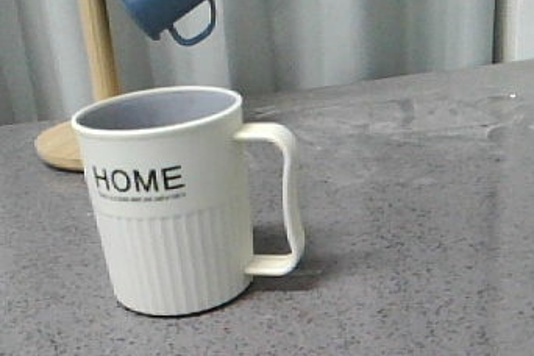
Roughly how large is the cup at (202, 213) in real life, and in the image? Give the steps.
True span ≈ 11.8 cm
Opposite edges: (172, 88), (225, 302)
Span in the image = √((225 - 172)² + (302 - 88)²) = 220 px
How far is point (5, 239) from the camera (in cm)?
49.7
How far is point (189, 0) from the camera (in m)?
0.58
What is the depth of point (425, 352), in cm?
33.3
